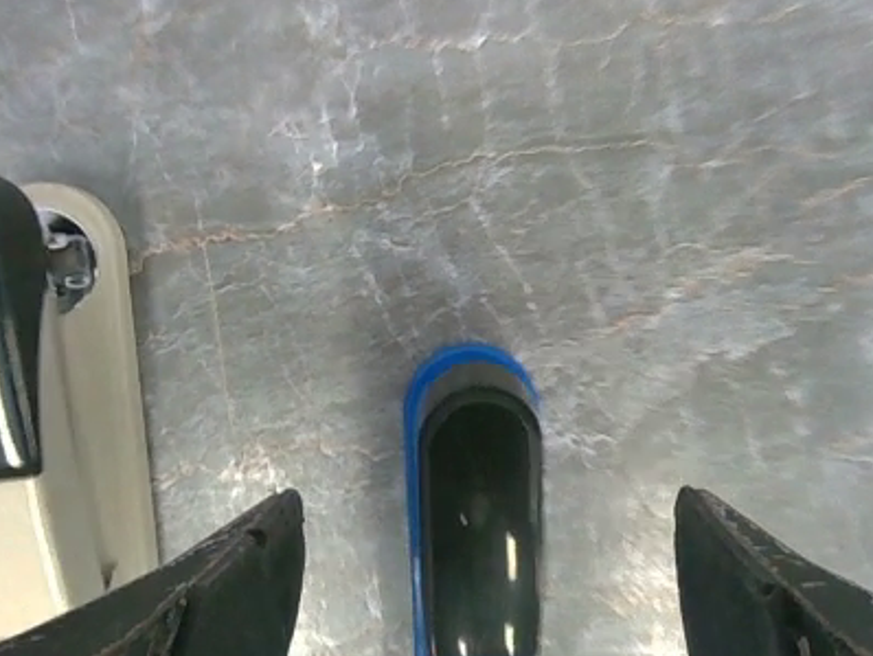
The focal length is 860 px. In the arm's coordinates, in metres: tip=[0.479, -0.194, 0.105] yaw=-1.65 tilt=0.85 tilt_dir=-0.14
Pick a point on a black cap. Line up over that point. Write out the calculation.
Black cap: pixel (27, 422)
Where the gripper would land: (478, 491)
Error right in the image: about -0.097 m
Error up in the image: about 0.015 m
Image right, in the arm's axes = (cos(yaw), sin(yaw)) = (cos(-1.65), sin(-1.65)) = (-0.079, -0.997)
Image up, in the arm's axes = (-sin(yaw), cos(yaw)) = (0.997, -0.079)
Move = error right * image right + error up * image up = -0.097 * (-0.079, -0.997) + 0.015 * (0.997, -0.079) = (0.023, 0.096) m
New position = tip + move = (0.479, -0.194) + (0.023, 0.096) = (0.502, -0.098) m
Distance to move = sqrt(0.023^2 + 0.096^2) = 0.099 m
Lined up before moving (within 0.02 m)? 0.099 >= 0.02, so no
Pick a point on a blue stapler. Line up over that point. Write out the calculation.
Blue stapler: pixel (477, 619)
Where the gripper would land: (478, 491)
Error right in the image: about 0.000 m
Error up in the image: about -0.029 m
Image right, in the arm's axes = (cos(yaw), sin(yaw)) = (cos(-1.65), sin(-1.65)) = (-0.079, -0.997)
Image up, in the arm's axes = (-sin(yaw), cos(yaw)) = (0.997, -0.079)
Move = error right * image right + error up * image up = 0.000 * (-0.079, -0.997) + (-0.029) * (0.997, -0.079) = (-0.029, 0.002) m
New position = tip + move = (0.479, -0.194) + (-0.029, 0.002) = (0.450, -0.192) m
Distance to move = sqrt((-0.029)^2 + 0.002^2) = 0.029 m
Lined up before moving (within 0.02 m)? 0.029 >= 0.02, so no
